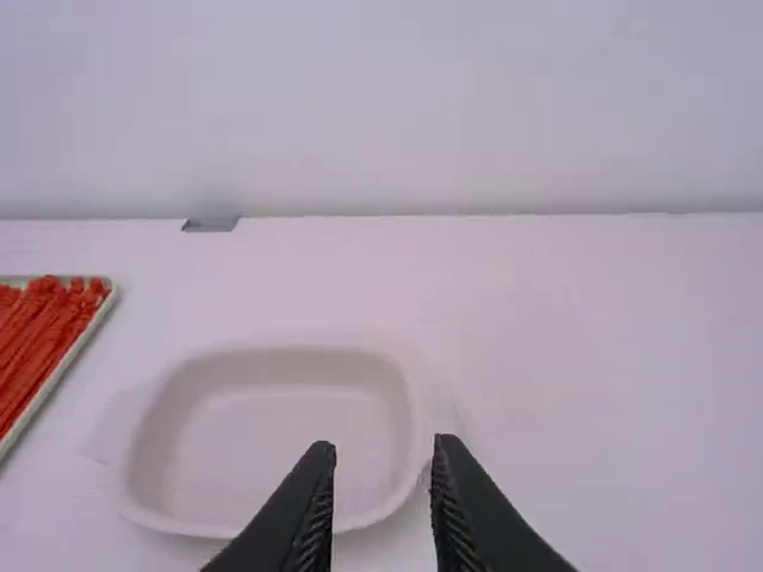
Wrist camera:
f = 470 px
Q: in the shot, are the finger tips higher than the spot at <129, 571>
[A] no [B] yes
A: [B]
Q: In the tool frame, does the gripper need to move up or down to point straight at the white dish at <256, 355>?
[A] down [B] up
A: [A]
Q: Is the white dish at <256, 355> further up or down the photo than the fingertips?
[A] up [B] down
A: [A]
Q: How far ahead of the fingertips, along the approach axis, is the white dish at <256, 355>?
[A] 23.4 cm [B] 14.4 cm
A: [A]
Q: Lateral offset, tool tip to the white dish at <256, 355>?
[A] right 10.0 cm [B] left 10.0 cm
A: [B]
